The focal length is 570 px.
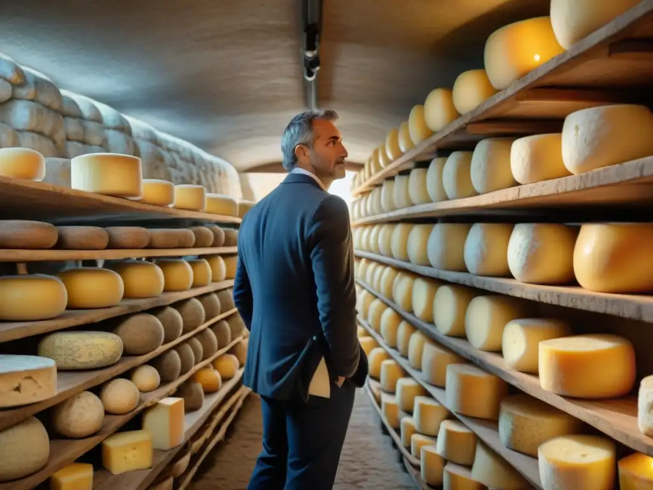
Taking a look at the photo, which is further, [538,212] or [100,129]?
[100,129]

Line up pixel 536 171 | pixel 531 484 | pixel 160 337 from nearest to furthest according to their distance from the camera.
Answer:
pixel 536 171
pixel 531 484
pixel 160 337

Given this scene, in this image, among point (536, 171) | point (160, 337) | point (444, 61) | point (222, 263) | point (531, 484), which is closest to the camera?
point (536, 171)

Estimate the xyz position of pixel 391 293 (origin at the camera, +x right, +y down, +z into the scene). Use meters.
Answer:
(0.41, 0.30, 3.57)

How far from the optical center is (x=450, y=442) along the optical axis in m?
2.31

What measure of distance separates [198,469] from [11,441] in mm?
1696

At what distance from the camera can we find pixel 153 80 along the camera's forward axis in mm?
3291

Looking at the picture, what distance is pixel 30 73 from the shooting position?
8.73 ft

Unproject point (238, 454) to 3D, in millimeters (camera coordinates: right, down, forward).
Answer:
(-519, 1231, 3375)

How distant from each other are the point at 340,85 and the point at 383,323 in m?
1.62

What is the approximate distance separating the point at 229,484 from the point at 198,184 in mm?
3182

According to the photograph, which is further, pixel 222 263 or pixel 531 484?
pixel 222 263

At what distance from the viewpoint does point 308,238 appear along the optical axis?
173 centimetres

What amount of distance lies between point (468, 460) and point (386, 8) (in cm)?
191

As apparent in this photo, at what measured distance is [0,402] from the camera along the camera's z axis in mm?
1479

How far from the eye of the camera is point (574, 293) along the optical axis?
1.39 meters

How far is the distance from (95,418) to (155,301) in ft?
2.21

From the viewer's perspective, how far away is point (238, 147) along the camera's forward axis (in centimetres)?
603

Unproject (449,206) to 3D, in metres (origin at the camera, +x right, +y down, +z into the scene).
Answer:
(0.48, -0.15, 2.23)

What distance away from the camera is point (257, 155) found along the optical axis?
6.85 meters

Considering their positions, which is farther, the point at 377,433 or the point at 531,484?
the point at 377,433

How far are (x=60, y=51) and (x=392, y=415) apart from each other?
2.59 m

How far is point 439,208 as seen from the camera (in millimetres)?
2357
